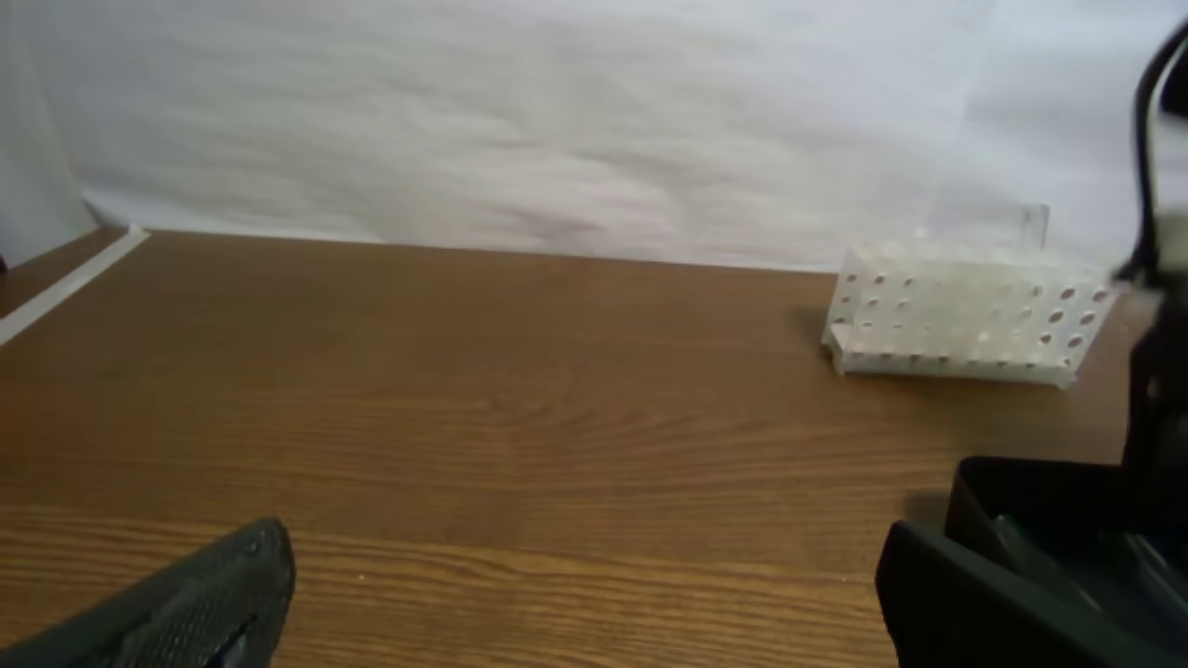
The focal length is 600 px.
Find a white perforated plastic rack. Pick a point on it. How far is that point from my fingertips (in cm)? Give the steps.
Where the fingertips would meet: at (582, 558), depth ~ 9.6 cm
White perforated plastic rack: at (968, 312), depth ~ 43.8 cm
Forward = object depth - fingertip depth = 43.8 - 9.6 = 34.2 cm
Right of the fingertips ~ 28.4 cm
Down from the fingertips ~ -5.3 cm
Distance = sqrt(forward**2 + right**2 + down**2) = sqrt(34.2**2 + 28.4**2 + (-5.3)**2) = 44.8 cm
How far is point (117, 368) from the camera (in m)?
0.43
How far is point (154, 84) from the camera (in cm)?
58.8
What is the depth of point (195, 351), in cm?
45.7
